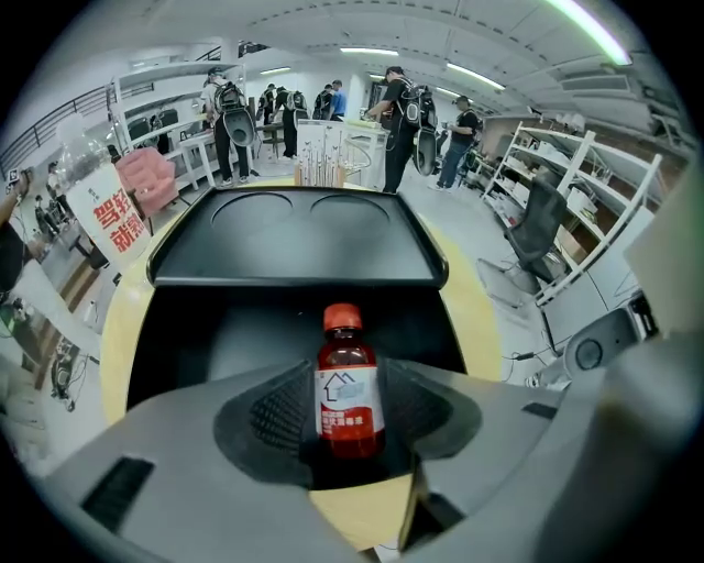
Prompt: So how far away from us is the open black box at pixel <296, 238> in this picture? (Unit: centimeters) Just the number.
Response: 13.4

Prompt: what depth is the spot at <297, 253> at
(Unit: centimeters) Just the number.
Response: 12.4

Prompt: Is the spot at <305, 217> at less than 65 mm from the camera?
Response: no

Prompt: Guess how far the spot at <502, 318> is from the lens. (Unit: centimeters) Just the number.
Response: 110.3

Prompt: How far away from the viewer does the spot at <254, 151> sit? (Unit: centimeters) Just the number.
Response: 252.3

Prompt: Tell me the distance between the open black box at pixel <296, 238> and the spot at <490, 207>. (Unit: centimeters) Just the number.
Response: 434.0

